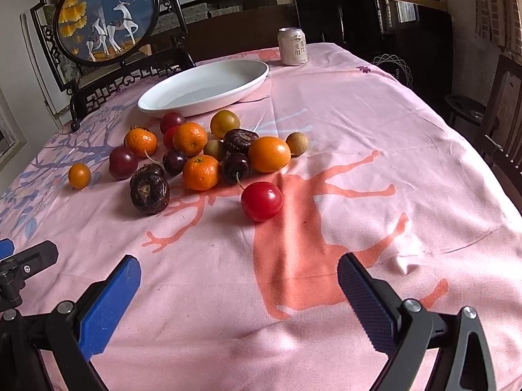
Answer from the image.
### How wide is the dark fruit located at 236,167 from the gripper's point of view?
Around 1 inch

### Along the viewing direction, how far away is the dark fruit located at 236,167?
Around 9 inches

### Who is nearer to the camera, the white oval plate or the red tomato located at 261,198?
The red tomato

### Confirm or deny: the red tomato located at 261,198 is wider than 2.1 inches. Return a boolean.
False

